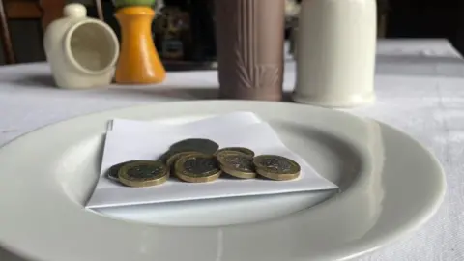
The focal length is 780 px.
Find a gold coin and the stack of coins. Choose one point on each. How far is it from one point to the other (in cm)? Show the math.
Gold coin: pixel (143, 173), depth ≈ 34.8 cm
Stack of coins: pixel (204, 165), depth ≈ 35.5 cm
Gap in the image plane ≈ 2.7 cm
Depth gap = 35.5 - 34.8 = 0.7 cm
Distance = √(gap in the image plane² + depth gap²) = √(2.7² + 0.7²) = 2.8 cm
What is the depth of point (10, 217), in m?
0.295
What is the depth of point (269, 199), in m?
0.329
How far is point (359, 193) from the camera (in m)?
0.313
